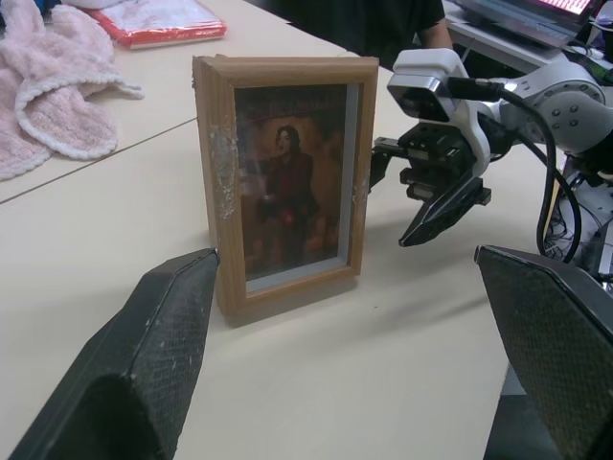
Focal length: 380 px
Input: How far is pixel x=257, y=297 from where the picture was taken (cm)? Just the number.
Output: 26.0
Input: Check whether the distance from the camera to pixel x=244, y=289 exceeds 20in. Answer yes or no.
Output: No
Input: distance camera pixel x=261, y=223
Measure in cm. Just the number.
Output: 24.6
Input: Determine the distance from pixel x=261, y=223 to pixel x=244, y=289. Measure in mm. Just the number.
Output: 47
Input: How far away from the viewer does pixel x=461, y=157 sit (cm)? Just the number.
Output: 26.3
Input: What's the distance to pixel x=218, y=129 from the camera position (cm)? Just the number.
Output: 20.5
